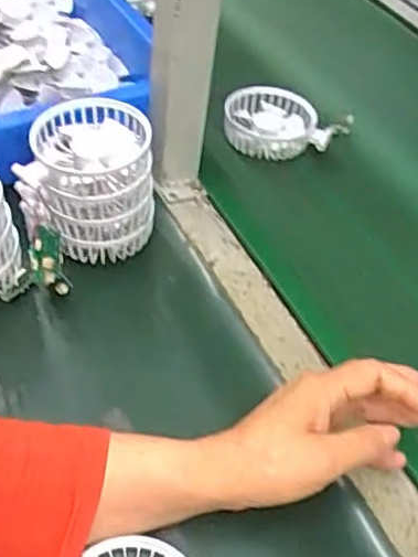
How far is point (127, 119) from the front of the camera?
527 mm

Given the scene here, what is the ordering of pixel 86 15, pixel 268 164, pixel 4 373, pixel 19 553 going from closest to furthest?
pixel 19 553 → pixel 4 373 → pixel 268 164 → pixel 86 15

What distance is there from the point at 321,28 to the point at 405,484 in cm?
68.6

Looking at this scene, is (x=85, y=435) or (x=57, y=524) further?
(x=85, y=435)

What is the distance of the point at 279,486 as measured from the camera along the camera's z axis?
37.0 cm

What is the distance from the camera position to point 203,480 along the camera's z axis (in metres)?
0.370

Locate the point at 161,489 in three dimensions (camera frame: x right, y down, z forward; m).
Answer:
(-0.028, 0.121, 0.369)

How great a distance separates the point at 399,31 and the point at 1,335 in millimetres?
700

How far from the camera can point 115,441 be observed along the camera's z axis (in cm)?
38.0

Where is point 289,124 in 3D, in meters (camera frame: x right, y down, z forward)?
(0.082, -0.160, 0.681)

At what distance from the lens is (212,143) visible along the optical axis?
69.8 cm

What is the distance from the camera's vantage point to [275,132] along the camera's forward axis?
66.5cm

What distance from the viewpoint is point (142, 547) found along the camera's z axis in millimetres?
387

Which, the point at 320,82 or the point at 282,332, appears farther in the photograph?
the point at 320,82

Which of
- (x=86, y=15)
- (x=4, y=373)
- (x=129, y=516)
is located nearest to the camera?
(x=129, y=516)

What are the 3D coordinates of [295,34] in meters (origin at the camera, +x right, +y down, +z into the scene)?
(0.117, -0.338, 0.914)

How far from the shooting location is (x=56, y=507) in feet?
1.122

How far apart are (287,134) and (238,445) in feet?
1.252

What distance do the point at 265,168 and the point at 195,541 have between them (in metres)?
0.396

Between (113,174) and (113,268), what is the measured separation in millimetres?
87

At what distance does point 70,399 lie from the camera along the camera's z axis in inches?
18.60

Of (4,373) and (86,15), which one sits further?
(86,15)

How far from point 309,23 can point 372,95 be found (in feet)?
0.602
